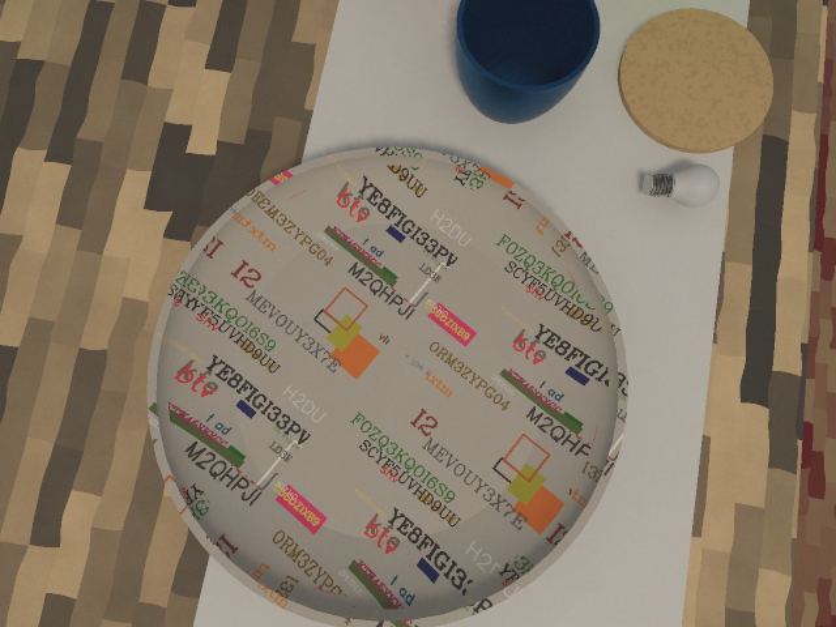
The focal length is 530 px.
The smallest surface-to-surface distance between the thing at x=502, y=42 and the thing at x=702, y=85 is 32 mm.
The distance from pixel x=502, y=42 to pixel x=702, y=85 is 114 mm.
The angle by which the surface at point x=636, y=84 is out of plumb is 90 deg.
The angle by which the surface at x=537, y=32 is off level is 72 deg.
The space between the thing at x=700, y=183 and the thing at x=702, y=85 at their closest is 14 mm.
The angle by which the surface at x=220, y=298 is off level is 30 deg.
